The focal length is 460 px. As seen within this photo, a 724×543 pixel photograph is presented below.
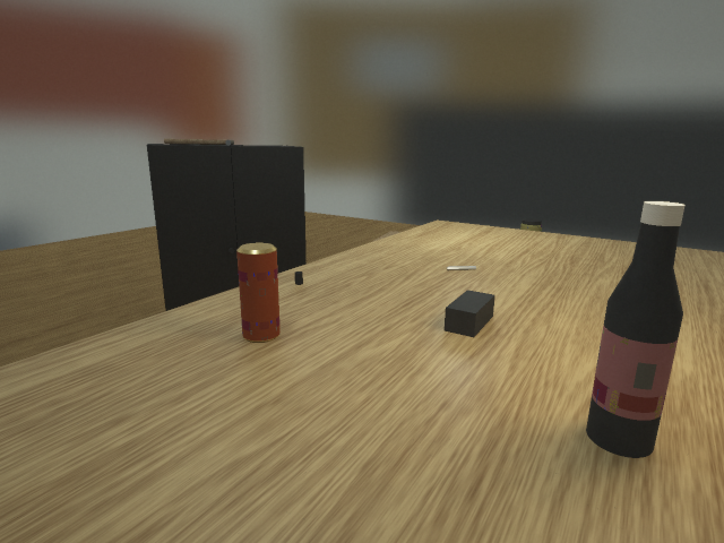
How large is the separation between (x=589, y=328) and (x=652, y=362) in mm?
336

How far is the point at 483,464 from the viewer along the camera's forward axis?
40.7cm

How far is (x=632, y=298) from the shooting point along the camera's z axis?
388mm

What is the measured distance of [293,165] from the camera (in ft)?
7.383

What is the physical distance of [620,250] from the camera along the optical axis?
1229mm

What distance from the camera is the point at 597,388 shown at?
0.428 meters

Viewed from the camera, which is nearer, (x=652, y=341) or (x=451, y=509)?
(x=451, y=509)

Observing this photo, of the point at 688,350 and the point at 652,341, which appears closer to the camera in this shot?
the point at 652,341

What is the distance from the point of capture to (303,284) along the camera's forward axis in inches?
35.85

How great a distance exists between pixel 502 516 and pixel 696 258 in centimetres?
112.3

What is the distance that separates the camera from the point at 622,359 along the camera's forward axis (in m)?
0.399

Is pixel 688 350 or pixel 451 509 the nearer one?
pixel 451 509

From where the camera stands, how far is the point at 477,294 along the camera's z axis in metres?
0.741

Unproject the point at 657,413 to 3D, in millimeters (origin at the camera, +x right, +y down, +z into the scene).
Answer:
(268, 128, 405)

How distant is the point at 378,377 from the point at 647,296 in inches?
11.97

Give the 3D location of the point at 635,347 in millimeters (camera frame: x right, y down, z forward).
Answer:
(237, 66, 390)

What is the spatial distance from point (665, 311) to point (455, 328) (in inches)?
13.05
